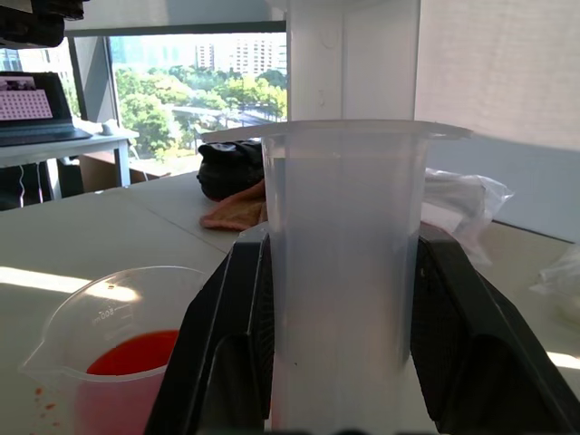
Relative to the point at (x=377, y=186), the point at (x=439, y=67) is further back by 0.62 metres.
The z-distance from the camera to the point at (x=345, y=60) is 0.08 metres.
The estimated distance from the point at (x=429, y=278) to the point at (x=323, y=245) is 0.02 metres.
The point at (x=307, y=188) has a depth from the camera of 0.08 metres.
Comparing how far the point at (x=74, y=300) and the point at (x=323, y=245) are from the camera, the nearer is the point at (x=323, y=245).
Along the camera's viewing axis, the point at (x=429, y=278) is 0.07 metres out.
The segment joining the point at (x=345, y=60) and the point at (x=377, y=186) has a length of 0.03 metres.
